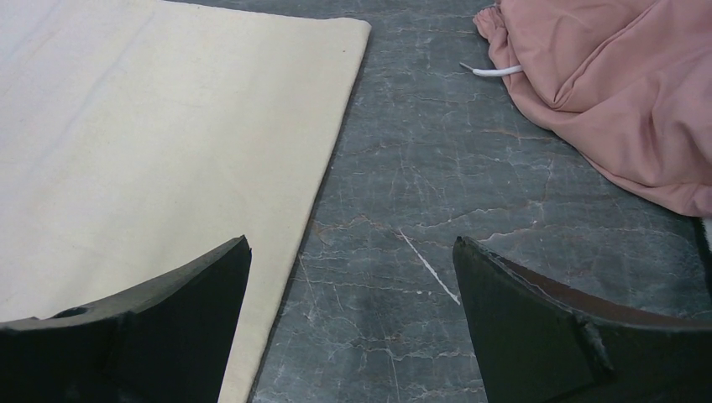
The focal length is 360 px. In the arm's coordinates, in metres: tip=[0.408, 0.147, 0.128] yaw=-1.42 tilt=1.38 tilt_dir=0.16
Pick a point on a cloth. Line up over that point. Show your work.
Cloth: pixel (611, 87)
Going straight down, the gripper lands at: (359, 306)
Offset right in the picture ~ 0.205 m
Offset up in the picture ~ 0.163 m
Picture right, in the arm's axes = (cos(yaw), sin(yaw)) = (cos(-1.42), sin(-1.42)) = (0.150, -0.989)
Picture up, in the arm's axes = (-sin(yaw), cos(yaw)) = (0.989, 0.150)
Move = offset right * picture right + offset up * picture up = 0.205 * (0.150, -0.989) + 0.163 * (0.989, 0.150) = (0.192, -0.178) m
Target = tip + move = (0.408, 0.147) + (0.192, -0.178) = (0.600, -0.031) m
Length of the move = sqrt(0.192**2 + (-0.178)**2) = 0.262 m
Lined up before the move (within 0.02 m)? 0.262 >= 0.02, so no
